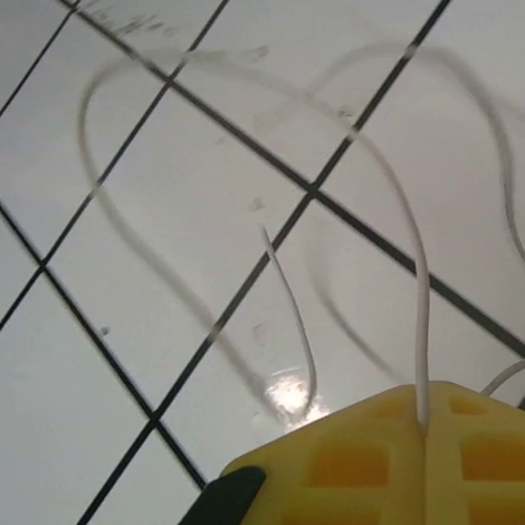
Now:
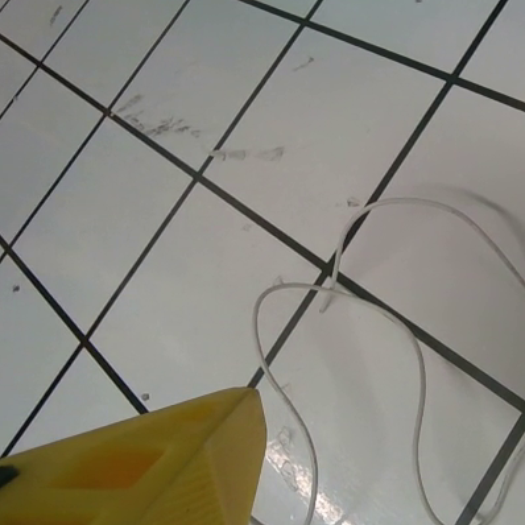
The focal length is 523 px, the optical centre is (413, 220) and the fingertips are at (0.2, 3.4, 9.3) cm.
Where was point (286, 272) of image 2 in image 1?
[266, 193]
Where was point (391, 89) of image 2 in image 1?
out of view
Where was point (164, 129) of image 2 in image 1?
[134, 27]
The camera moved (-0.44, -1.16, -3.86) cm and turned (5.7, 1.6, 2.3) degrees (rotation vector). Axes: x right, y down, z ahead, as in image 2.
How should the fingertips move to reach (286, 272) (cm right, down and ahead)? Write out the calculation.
In image 1: (266, 193)
Lens distortion: small
Corrected for the turn = (266, 193) rotated by (-5.7, -1.6, -2.3) degrees = (250, 251)
Shift in x = 250 - 286 = -36 px
Pixels from centre = 250 - 413 = -163 px
Depth = (focal length × move right - pixels from centre × move ahead) / shift = (523 × (-0.44) - (-163) × (-3.86)) / (-36) = (-230.12 - 629.18) / (-36) = -859.3 / (-36) = 23.9 cm
Right of the camera = (x - centre x) × depth / focal length = (286 - 413) × 23.9 / 523 = -5.8 cm
Down from the camera = (y - centre y) × depth / focal length = (272 - 220) × 23.9 / 523 = 2.4 cm
Offset = (right, down, depth) - fingertips = (-5.8, 2.4, 23.9) - (0.2, 3.4, 9.3) = (-6.0, -1.0, 14.6) cm
Between the fingers? no
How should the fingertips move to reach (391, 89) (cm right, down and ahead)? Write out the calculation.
In image 1: out of view, so can't triangulate
Depth by eye ≈ 24.3 cm
Right of the camera = (x - centre x) × depth / focal length = (391 - 413) × 24.3 / 523 = -1.0 cm
Down from the camera = (y - centre y) × depth / focal length = (89 - 220) × 24.3 / 523 = -6.1 cm
Offset = (right, down, depth) - fingertips = (-1.0, -6.1, 24.3) - (0.2, 3.4, 9.3) = (-1.2, -9.5, 15.0) cm
Between the fingers? no
